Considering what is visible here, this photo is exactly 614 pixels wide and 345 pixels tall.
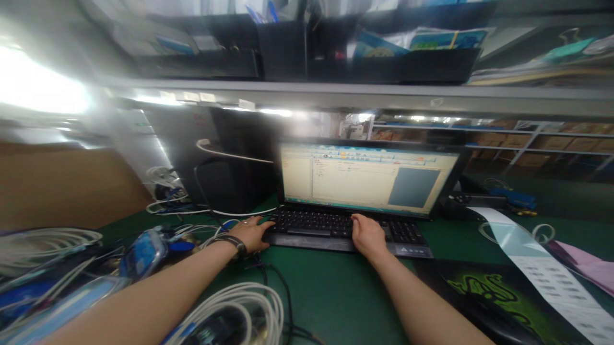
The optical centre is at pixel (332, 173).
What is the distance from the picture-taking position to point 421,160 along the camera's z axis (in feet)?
1.129

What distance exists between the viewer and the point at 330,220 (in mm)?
447

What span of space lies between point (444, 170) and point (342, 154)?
0.238 metres

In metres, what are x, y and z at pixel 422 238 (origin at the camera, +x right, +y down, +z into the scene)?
(0.232, 0.224, 0.392)

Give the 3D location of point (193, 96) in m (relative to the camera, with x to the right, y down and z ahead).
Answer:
(-0.308, -0.226, 0.336)

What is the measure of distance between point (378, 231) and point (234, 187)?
42.2 centimetres

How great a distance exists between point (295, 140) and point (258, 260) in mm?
375

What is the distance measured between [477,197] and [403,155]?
0.361 meters

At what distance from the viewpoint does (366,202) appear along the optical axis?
42.4cm

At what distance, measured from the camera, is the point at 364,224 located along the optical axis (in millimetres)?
347

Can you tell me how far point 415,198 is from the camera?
0.635 metres

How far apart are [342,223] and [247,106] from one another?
17.89 inches

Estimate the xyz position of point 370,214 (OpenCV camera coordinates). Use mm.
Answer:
(115, 165, 465)

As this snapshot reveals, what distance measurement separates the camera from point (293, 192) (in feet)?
1.474

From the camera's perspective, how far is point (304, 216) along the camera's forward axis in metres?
0.463

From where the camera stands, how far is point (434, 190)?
376mm

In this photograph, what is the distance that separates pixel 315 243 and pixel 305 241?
0.087 feet

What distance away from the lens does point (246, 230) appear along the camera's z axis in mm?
331
